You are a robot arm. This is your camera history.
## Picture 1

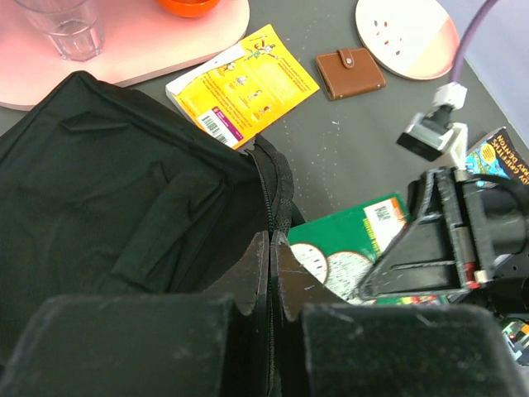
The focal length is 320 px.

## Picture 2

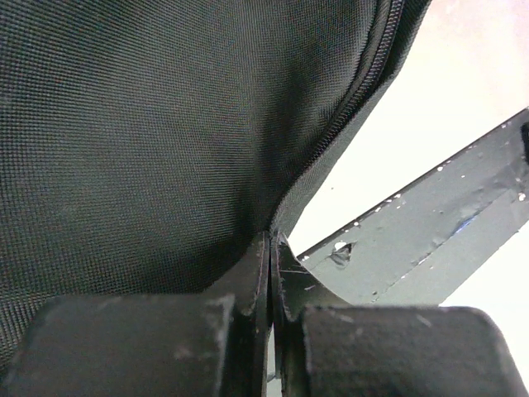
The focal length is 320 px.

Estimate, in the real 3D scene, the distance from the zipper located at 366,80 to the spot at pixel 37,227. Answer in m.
0.183 m
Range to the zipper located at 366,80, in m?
0.187 m
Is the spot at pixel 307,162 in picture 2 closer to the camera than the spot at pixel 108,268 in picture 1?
yes
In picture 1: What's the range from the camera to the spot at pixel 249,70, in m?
0.486 m
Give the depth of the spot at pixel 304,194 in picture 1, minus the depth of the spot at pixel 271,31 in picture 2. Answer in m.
0.297 m
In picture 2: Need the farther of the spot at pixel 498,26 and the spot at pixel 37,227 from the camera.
the spot at pixel 498,26
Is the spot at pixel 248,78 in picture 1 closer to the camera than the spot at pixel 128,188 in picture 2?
no
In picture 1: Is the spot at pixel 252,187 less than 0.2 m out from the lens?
no
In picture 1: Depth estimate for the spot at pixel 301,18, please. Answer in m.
0.553 m
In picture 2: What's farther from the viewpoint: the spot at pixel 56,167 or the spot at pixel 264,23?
the spot at pixel 264,23
